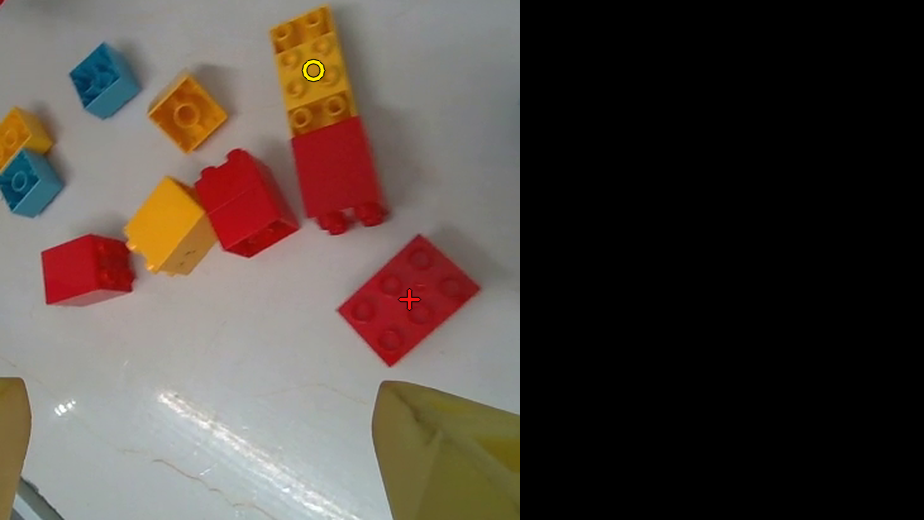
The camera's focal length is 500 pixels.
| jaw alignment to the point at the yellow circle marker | 5 cm to the right and 3 cm up |
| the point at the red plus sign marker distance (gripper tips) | 14 cm |
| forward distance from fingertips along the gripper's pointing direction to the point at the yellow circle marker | 18 cm |
